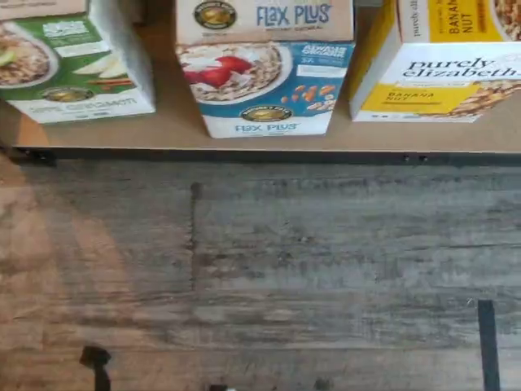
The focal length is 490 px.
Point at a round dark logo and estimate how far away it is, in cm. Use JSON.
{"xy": [214, 15], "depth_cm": 34.2}
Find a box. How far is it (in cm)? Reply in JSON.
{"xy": [435, 60], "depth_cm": 36.1}
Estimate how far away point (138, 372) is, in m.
0.587
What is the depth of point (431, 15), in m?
0.335
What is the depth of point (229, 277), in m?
0.594
